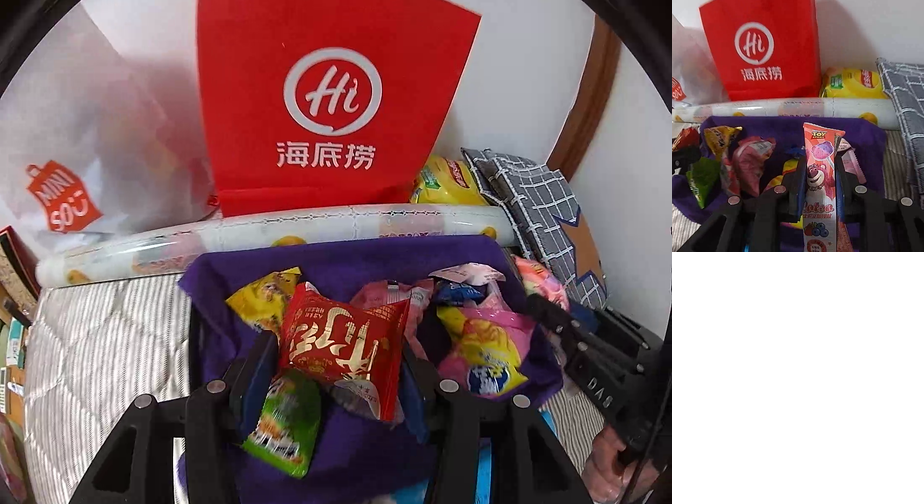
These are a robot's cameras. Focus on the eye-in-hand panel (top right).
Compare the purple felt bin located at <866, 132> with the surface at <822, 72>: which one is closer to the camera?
The purple felt bin located at <866, 132> is the nearer one.
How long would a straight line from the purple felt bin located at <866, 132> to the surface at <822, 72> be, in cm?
About 21.4 centimeters.
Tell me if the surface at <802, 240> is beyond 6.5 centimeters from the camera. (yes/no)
Yes.
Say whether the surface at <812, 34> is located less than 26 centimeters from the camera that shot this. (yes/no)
Yes.
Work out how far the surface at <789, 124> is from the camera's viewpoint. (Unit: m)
It's 0.268 meters away.
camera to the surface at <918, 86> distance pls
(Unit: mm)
Roughly 229 millimeters from the viewpoint.
